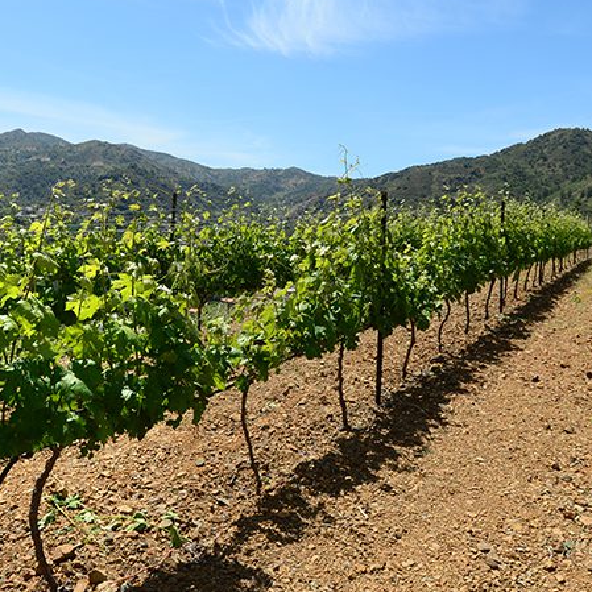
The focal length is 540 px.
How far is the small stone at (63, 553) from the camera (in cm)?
452.3
